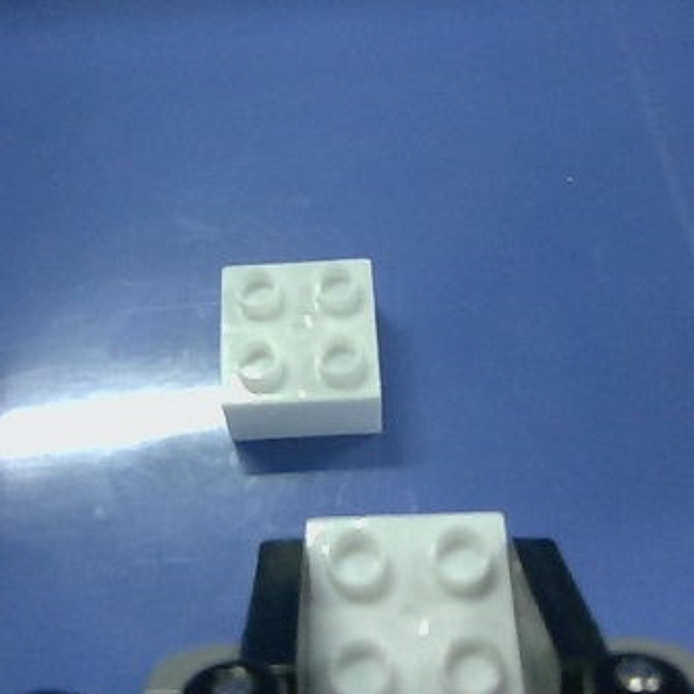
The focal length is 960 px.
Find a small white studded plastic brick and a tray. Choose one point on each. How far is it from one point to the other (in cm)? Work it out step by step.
Small white studded plastic brick: pixel (301, 376), depth ≈ 19.5 cm
Tray: pixel (601, 61), depth ≈ 25.6 cm
Gap in the image plane ≈ 10.8 cm
Depth gap = 25.6 - 19.5 = 6.1 cm
Straight-line distance = sqrt(gap in the image plane^2 + depth gap^2) = sqrt(10.8^2 + 6.1^2) = 12.4 cm
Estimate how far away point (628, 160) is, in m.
0.24
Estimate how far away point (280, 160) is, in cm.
24.3
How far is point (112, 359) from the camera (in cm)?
21.6
